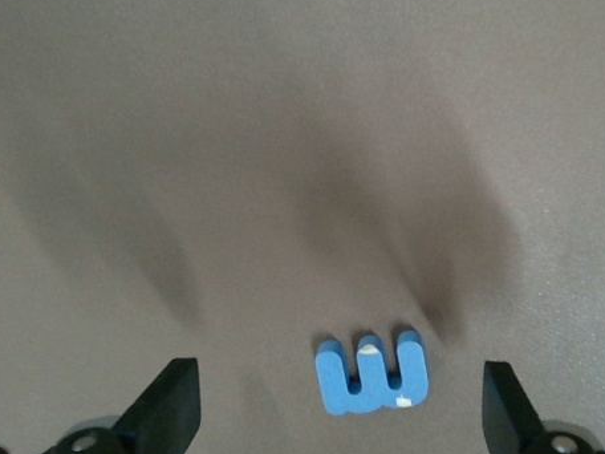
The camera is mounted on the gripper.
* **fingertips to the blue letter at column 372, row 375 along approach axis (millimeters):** 8
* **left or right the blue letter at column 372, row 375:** right
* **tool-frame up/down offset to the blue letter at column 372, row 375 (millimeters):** 2 up
